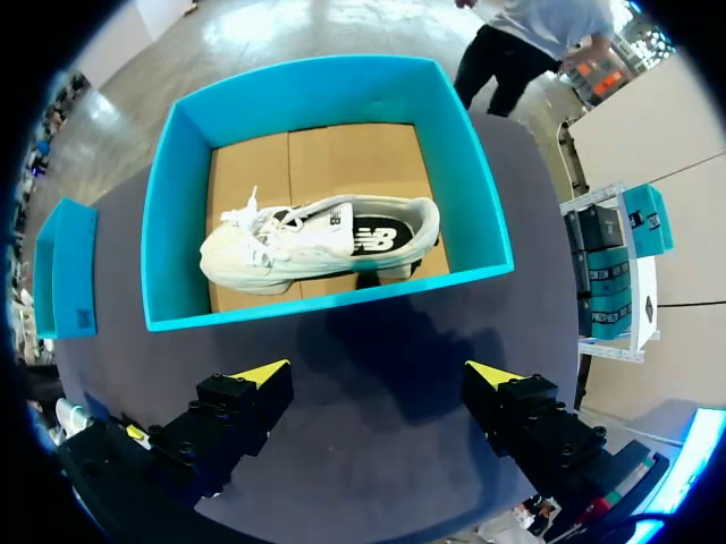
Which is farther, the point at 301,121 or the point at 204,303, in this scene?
the point at 301,121

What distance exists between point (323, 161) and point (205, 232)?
0.212 metres

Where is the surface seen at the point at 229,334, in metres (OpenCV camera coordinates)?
(-0.215, 0.081, 0.290)

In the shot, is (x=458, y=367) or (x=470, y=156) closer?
(x=470, y=156)

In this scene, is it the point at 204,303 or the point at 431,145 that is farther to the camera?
the point at 431,145

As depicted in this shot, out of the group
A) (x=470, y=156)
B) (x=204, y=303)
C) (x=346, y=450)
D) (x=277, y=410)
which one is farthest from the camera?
(x=346, y=450)

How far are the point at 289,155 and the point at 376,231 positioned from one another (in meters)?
0.192

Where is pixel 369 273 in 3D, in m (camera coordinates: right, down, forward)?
(-0.013, -0.007, 0.323)

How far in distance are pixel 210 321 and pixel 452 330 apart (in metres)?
0.306

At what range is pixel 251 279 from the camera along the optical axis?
0.771 ft

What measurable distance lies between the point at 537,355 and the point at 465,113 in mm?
411

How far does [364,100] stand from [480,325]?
1.269ft

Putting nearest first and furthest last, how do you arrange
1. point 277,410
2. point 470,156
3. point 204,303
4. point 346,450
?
point 277,410
point 470,156
point 204,303
point 346,450

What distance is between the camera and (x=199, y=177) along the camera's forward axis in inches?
10.42

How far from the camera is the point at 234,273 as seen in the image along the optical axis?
232mm

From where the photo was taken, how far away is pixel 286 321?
30.4 cm

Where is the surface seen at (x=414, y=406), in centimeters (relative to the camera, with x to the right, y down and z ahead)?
(5.3, 19.1, 32.0)

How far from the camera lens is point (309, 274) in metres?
0.237

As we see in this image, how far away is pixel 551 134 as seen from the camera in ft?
4.768

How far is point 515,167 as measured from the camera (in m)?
0.384

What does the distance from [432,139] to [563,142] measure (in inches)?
90.87

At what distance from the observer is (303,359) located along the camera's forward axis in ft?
0.996

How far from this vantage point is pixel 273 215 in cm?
23.2
